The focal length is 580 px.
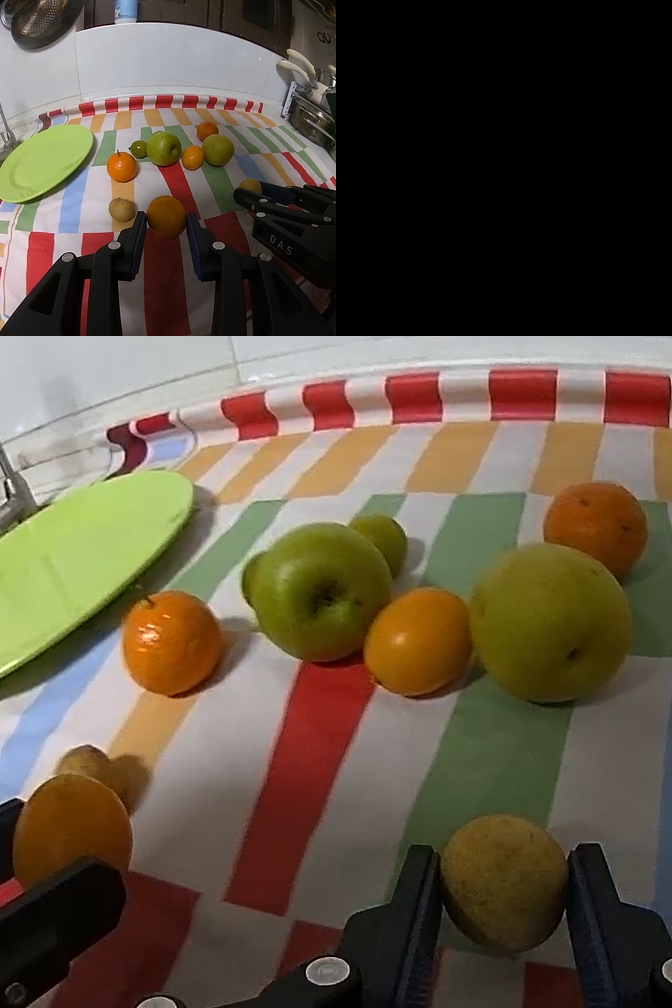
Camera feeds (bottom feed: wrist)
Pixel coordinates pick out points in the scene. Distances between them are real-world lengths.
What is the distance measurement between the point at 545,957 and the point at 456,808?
0.050 m

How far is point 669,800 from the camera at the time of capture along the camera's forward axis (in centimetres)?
13.9

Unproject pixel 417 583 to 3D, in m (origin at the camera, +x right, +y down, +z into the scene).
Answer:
(0.033, -0.037, 0.240)

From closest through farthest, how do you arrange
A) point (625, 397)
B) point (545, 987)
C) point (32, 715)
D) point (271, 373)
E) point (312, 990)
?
point (312, 990) < point (545, 987) < point (32, 715) < point (625, 397) < point (271, 373)

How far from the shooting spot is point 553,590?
0.489 ft

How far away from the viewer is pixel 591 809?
144 millimetres

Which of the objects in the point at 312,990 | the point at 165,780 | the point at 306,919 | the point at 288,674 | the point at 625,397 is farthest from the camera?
the point at 625,397

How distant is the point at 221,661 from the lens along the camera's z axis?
0.777 ft

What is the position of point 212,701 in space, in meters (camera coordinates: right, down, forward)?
(-0.048, 0.011, 0.220)

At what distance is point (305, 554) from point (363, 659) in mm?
45

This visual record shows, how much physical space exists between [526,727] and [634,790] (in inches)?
1.56

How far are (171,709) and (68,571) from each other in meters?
0.176

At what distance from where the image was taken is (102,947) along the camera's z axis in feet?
0.515

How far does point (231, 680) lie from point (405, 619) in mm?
79

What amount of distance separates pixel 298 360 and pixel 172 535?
0.202 m

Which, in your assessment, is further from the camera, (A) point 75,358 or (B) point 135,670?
(A) point 75,358

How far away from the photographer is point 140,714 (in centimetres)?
22.7

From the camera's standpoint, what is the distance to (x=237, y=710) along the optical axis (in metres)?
0.212

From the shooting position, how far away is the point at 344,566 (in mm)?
192

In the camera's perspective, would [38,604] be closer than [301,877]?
No

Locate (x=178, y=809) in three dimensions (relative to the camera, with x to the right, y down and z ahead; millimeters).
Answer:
(-55, 44, 186)

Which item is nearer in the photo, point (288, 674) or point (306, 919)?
point (306, 919)

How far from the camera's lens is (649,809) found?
0.139 meters
